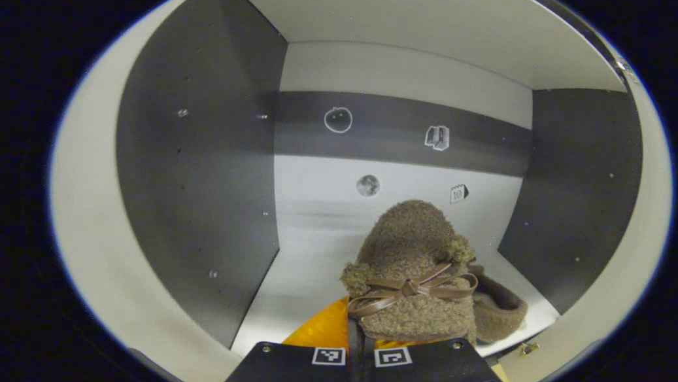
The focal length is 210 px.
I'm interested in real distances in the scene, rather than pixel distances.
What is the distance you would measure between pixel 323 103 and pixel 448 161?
16.9 cm

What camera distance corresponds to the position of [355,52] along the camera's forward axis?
0.189 meters

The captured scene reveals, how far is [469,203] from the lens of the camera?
24.9cm

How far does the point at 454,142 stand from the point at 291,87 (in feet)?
0.683

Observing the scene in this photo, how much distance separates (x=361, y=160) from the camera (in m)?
0.239

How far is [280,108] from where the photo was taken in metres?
0.220

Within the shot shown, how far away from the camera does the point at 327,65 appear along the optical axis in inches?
7.82

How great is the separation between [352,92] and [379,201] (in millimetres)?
153

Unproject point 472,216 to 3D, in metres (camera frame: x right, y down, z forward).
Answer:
(0.193, 0.042, 0.257)

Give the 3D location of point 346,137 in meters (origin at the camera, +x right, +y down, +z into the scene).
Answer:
(0.008, -0.070, 0.230)

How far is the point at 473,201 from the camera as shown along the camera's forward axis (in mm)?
248

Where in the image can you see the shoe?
(410, 274)

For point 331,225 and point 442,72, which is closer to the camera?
point 442,72

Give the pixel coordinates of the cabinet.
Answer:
[197,169]

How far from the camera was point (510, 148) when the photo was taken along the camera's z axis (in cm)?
21.2

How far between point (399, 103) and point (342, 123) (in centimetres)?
7.0

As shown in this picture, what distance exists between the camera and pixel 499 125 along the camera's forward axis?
7.98 inches
